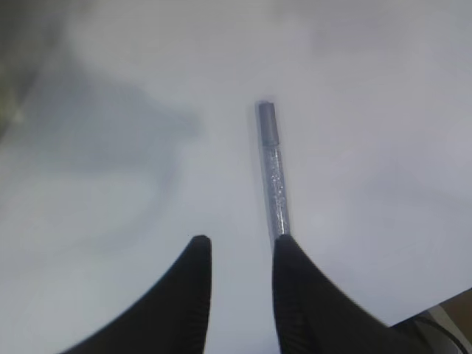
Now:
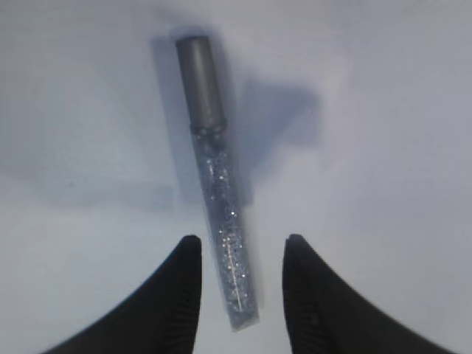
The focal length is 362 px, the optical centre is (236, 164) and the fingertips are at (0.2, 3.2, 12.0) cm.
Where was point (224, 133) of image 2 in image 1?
[278, 146]
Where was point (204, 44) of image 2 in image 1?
[272, 105]
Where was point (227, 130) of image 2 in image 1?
[279, 144]
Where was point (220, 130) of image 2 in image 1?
[276, 144]
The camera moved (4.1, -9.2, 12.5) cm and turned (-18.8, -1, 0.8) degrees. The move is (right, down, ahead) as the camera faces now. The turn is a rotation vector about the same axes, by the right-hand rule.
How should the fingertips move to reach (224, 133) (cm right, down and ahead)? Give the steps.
In image 1: (278, 146)
Lens distortion: small
With the camera's turn undone = (278, 146) rotated by (18.8, 1, -0.8) degrees = (287, 19)
Disparity in y = 19 - 133 = -114 px
Pixels from centre = 19 - 164 = -145 px
Depth = (focal length * move down - pixels from centre * move ahead) / disparity = (362 * (-9.2) - (-145) * 12.5) / (-114) = (-3330.4 - (-1812.5)) / (-114) = -1517.9 / (-114) = 13.3 cm
Right of the camera = (x - centre x) * depth / focal length = (224 - 236) * 13.3 / 362 = -0.4 cm
Down from the camera = (y - centre y) * depth / focal length = (133 - 164) * 13.3 / 362 = -1.1 cm
From the fingertips = (right, down, depth) - fingertips = (-0.4, -1.1, 13.3) - (0.2, 3.2, 12.0) = (-0.6, -4.3, 1.3) cm
Would closing now pinch that exact spot? no
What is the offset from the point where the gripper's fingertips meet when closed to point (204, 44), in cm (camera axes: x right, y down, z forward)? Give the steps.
In image 1: (272, 105)
Lens distortion: small
With the camera's turn undone = (272, 105) rotated by (18.8, 1, -0.8) degrees = (281, -30)
Disparity in x = 281 - 204 = 77 px
Pixels from centre = 281 - 236 = 45 px
Depth = (focal length * move right - pixels from centre * move ahead) / disparity = (362 * 4.1 - 45 * 12.5) / 77 = (1484.2 - 562.5) / 77 = 921.7 / 77 = 12.0 cm
Right of the camera = (x - centre x) * depth / focal length = (204 - 236) * 12.0 / 362 = -1.1 cm
Down from the camera = (y - centre y) * depth / focal length = (44 - 164) * 12.0 / 362 = -4.0 cm
From the fingertips = (right, down, depth) - fingertips = (-1.1, -4.0, 12.0) - (0.2, 3.2, 12.0) = (-1.3, -7.2, 0.0) cm
Would closing now pinch that exact spot? no
